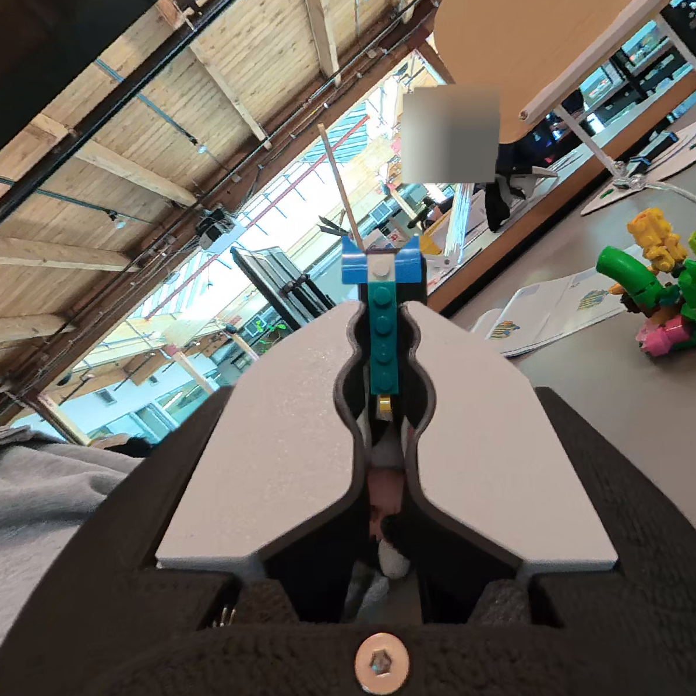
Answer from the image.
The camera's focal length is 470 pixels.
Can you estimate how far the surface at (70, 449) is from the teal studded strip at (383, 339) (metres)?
roughly 0.310 meters
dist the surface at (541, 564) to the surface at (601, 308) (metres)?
roughly 0.338 meters
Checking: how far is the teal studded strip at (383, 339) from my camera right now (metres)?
roughly 0.135 meters
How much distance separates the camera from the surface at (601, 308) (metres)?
roughly 0.346 meters
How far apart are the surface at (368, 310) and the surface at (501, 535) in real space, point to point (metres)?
roughly 0.080 meters
